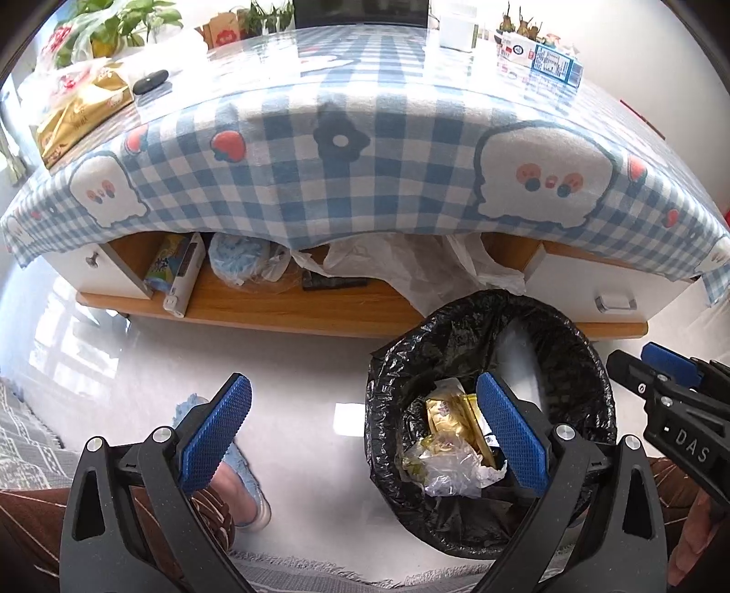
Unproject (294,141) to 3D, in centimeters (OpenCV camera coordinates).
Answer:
(-3.7, -8.5, 13.1)

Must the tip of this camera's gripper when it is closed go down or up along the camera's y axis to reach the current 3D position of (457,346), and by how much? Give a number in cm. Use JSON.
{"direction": "down", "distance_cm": 2.4}

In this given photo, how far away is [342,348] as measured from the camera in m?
0.529

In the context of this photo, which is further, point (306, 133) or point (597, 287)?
point (597, 287)

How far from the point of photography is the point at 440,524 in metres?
0.191

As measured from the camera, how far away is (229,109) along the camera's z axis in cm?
11.4

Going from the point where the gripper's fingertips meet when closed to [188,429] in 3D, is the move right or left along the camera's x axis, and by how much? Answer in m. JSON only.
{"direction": "left", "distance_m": 0.054}

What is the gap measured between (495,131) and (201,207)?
19.8cm

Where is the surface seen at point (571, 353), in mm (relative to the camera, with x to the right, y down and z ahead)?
(253, 66, 266)

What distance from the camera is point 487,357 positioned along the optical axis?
14.52 inches

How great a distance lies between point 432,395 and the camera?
38.8 cm

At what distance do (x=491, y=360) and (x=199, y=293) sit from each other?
46.3 centimetres

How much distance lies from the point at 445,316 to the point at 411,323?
0.353 ft

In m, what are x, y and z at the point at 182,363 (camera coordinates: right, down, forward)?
(-0.390, 0.139, 0.508)

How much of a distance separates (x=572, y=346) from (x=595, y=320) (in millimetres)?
169

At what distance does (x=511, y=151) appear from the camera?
123 mm

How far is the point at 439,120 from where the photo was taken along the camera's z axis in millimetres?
116

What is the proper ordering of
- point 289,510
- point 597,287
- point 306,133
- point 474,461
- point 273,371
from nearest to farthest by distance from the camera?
point 306,133 < point 597,287 < point 474,461 < point 289,510 < point 273,371

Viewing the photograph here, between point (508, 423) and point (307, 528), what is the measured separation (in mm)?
474

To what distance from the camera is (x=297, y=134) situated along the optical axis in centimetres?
12.7

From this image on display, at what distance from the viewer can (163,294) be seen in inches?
15.53

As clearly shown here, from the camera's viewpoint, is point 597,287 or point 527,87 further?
point 597,287

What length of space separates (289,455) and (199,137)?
0.482 metres

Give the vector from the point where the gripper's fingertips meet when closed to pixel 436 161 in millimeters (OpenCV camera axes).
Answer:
(41, -111, 8)

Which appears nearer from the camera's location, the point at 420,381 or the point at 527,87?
the point at 527,87

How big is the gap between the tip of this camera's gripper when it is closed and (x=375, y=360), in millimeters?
150

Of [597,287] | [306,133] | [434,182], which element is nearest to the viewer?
[306,133]
